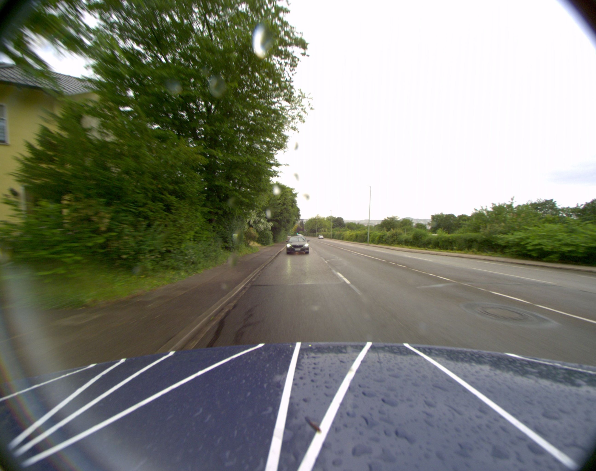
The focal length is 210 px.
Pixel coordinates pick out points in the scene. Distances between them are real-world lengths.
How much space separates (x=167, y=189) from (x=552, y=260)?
19.9 m

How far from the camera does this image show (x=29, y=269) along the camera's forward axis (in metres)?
4.60

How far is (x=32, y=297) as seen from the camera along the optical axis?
4116 mm

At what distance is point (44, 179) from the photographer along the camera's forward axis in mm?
5277

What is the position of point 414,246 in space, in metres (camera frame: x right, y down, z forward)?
(13.25, 0.96, 24.06)

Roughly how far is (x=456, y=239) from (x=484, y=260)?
7739 millimetres

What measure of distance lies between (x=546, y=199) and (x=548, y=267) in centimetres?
8547

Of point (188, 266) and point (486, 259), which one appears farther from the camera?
point (486, 259)

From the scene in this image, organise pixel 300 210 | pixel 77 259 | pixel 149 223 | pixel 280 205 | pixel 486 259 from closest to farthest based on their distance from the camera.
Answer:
pixel 77 259 → pixel 149 223 → pixel 486 259 → pixel 280 205 → pixel 300 210

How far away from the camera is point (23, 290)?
163 inches

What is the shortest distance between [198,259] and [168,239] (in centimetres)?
184

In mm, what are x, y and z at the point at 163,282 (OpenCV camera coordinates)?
(-3962, 1290, 6117)

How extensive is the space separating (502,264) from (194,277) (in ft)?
47.8

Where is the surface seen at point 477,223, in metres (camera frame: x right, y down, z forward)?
(17.56, -1.36, 20.62)

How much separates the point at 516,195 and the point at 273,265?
22.9 metres

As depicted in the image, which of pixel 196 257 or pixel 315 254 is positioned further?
pixel 315 254

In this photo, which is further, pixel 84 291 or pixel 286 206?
pixel 286 206

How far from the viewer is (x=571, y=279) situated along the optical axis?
7.19 m

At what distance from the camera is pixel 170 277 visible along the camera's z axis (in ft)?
21.3

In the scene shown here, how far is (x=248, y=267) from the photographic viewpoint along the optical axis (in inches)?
403

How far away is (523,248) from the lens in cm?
1356

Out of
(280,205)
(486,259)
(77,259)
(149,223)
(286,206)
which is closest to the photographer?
(77,259)

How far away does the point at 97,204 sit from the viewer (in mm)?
5139
